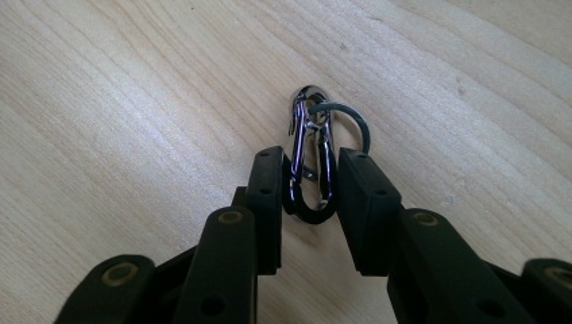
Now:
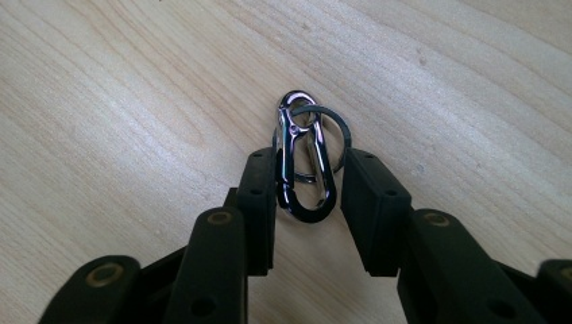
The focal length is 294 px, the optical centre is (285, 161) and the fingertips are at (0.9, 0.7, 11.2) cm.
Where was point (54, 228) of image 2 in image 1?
[71, 238]
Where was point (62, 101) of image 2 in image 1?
[84, 108]
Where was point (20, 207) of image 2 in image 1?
[37, 214]
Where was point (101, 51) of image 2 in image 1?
[128, 59]
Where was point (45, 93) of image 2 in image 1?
[66, 99]
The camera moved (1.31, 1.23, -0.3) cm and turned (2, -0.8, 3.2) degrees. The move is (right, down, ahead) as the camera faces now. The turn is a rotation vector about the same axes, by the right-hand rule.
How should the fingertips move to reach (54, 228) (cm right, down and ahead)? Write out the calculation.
Same point in image 1: (71, 238)
Lens distortion: small
With the camera's turn undone = (71, 238) rotated by (-2, 0.8, -3.2) degrees = (80, 260)
Parallax in y = 260 - 228 = 32 px
Pixels from centre = 260 - 161 = 99 px
Depth = (focal length * move down - pixels from centre * move ahead) / parallax = (294 * 1.23 - 99 * (-0.3)) / 32 = (361.62 - (-29.7)) / 32 = 391.32 / 32 = 12.2 cm
Right of the camera = (x - centre x) * depth / focal length = (54 - 285) * 12.2 / 294 = -9.6 cm
Down from the camera = (y - centre y) * depth / focal length = (228 - 161) * 12.2 / 294 = 2.8 cm
From the fingertips = (right, down, depth) - fingertips = (-9.6, 2.8, 12.2) - (0.9, 0.7, 11.2) = (-10.5, 2.1, 1.0) cm
Between the fingers? no
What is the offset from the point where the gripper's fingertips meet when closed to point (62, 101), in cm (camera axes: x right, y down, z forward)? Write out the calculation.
Same point in image 1: (84, 108)
Lens distortion: small
With the camera's turn undone = (84, 108) rotated by (-2, 0.8, -3.2) degrees = (89, 130)
Parallax in y = 130 - 101 = 29 px
Pixels from centre = 130 - 161 = -31 px
Depth = (focal length * move down - pixels from centre * move ahead) / parallax = (294 * 1.23 - (-31) * (-0.3)) / 29 = (361.62 - 9.3) / 29 = 352.32 / 29 = 12.1 cm
Right of the camera = (x - centre x) * depth / focal length = (62 - 285) * 12.1 / 294 = -9.2 cm
Down from the camera = (y - centre y) * depth / focal length = (101 - 161) * 12.1 / 294 = -2.5 cm
From the fingertips = (right, down, depth) - fingertips = (-9.2, -2.5, 12.1) - (0.9, 0.7, 11.2) = (-10.1, -3.2, 0.9) cm
Between the fingers? no
